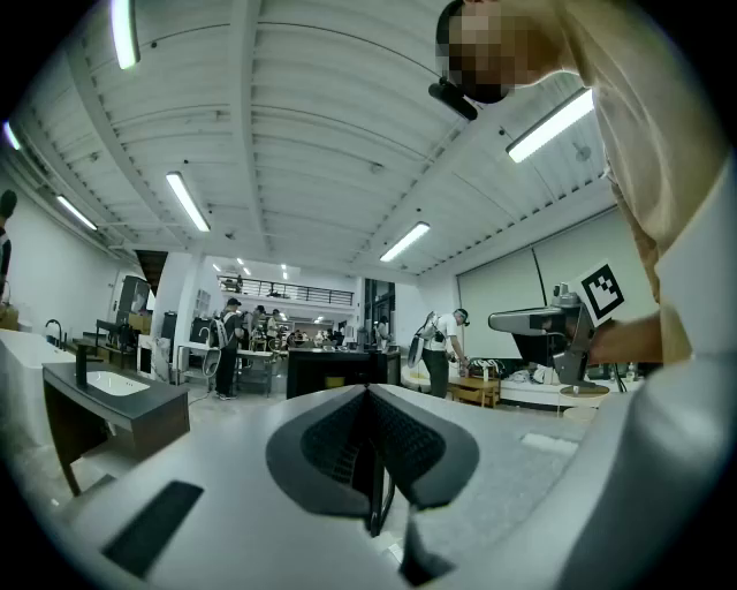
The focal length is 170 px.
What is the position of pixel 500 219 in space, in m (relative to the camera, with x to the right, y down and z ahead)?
(2.111, -1.267, 2.361)

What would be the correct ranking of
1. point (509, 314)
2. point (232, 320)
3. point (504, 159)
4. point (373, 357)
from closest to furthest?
point (509, 314) < point (373, 357) < point (504, 159) < point (232, 320)

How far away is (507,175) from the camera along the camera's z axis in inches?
62.18

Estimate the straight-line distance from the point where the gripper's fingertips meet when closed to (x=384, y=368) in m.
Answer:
0.684

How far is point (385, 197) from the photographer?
218.5 centimetres

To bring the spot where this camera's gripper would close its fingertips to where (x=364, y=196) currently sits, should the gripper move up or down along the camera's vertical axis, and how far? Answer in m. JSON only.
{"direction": "up", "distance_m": 1.405}

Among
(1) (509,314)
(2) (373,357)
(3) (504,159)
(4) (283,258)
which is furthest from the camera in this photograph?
(4) (283,258)

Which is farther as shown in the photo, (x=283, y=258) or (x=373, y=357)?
(x=283, y=258)

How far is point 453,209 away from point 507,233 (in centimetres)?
128.0

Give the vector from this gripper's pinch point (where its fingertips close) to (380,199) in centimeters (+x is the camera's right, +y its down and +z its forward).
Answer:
(10.2, -138.7, 211.8)

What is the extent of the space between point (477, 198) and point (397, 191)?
3.727 ft

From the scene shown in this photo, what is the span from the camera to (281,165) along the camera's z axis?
1.606 m

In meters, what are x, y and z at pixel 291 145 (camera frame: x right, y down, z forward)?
(-0.847, -1.580, 1.390)

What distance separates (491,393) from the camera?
2231 mm

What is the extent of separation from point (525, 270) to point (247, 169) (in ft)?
14.143

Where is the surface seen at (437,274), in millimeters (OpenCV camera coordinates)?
(1606, -528, 4171)

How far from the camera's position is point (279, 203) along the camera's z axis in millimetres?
2189

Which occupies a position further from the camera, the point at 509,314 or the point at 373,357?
the point at 373,357

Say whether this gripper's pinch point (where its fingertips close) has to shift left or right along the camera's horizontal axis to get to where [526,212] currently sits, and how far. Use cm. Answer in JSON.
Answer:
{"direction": "right", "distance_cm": 247.8}

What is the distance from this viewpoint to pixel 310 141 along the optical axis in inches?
53.99

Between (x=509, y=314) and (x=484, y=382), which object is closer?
(x=509, y=314)

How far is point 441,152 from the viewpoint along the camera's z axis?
1472 millimetres

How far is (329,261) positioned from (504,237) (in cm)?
368.8

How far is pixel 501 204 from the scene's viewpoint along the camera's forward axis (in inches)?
80.88

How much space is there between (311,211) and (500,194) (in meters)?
2.748

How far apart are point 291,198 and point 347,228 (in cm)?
102.4

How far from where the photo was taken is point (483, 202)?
6.833ft
